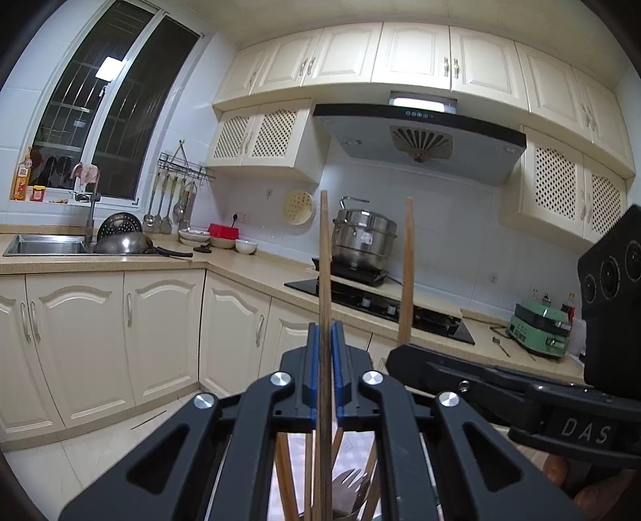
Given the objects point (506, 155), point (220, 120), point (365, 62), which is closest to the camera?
point (506, 155)

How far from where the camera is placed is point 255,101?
1.250 metres

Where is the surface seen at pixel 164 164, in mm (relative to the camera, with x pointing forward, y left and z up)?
(1192, 978, 636)

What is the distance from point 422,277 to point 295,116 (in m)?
1.118

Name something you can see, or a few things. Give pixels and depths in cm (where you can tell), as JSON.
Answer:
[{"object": "counter", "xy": [240, 265]}, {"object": "black hob", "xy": [381, 309], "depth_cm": 87.6}, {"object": "steel pot", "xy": [363, 241], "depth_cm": 100.2}, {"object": "sink", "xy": [44, 245]}, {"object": "wooden chopstick", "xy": [325, 257], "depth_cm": 15.3}, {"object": "green appliance", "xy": [541, 329]}]

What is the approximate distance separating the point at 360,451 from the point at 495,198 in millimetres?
1316

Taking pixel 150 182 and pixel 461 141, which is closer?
pixel 461 141

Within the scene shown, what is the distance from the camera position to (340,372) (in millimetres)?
84

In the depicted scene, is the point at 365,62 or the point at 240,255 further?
the point at 240,255

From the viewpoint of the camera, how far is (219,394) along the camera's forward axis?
1.101 metres

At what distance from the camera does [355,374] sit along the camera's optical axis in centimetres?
8.5

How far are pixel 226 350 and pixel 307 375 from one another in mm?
1124

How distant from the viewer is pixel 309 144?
4.044 ft

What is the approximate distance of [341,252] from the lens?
1054mm

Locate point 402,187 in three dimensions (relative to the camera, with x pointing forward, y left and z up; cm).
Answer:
(126.9, -44.3, 44.6)

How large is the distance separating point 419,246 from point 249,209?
3.857ft

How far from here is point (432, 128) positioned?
77.9 cm

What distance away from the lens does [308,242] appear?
4.956 feet
